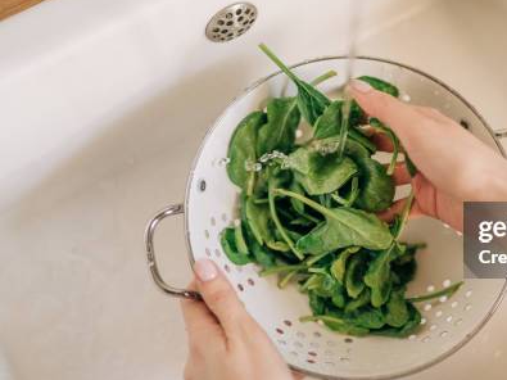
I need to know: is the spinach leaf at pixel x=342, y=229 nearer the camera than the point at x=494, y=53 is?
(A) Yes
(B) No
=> (A)
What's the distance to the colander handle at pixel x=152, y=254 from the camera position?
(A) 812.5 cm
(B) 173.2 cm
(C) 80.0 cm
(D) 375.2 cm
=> (C)
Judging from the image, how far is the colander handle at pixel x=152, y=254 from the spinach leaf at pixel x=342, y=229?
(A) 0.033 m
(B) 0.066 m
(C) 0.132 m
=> (C)
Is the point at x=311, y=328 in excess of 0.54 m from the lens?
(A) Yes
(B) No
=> (A)
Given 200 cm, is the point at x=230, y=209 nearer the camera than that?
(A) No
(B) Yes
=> (B)
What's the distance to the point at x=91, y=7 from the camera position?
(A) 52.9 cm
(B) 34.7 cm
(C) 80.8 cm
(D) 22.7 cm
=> (C)
